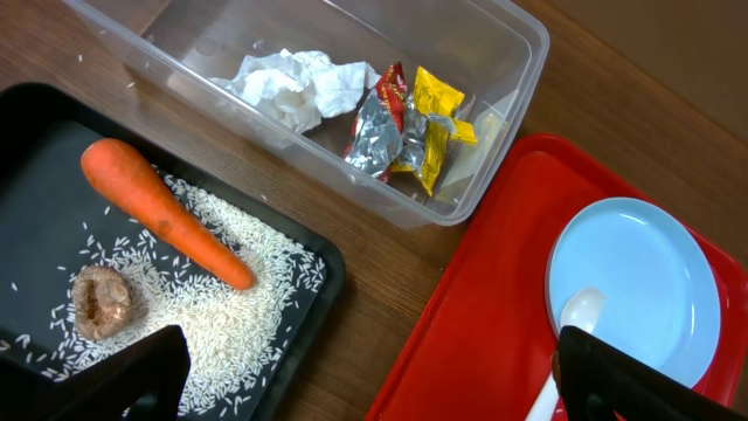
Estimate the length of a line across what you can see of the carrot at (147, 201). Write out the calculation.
True span ≈ 13.9 cm
Opposite edges: (91, 145), (232, 286)
Span in pixels = sqrt((232 - 91)^2 + (286 - 145)^2) = 199 px
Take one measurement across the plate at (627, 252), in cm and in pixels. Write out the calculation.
True span ≈ 17.4 cm
Opposite edges: (556, 245), (721, 318)
Span in pixels = sqrt((721 - 556)^2 + (318 - 245)^2) = 180 px
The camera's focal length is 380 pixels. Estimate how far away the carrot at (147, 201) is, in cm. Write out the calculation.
Depth = focal length * true span / span in pixels = 380 * 13.9 / 199 = 26.5 cm
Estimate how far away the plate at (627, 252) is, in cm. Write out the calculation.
Depth = focal length * true span / span in pixels = 380 * 17.4 / 180 = 36.7 cm
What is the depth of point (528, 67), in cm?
28.7
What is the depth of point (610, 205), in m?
0.37
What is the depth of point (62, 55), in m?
0.31
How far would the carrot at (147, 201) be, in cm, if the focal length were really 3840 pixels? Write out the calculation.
Depth = focal length * true span / span in pixels = 3840 * 13.9 / 199 = 268.2 cm
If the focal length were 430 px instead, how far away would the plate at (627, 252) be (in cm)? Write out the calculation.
Depth = focal length * true span / span in pixels = 430 * 17.4 / 180 = 41.6 cm
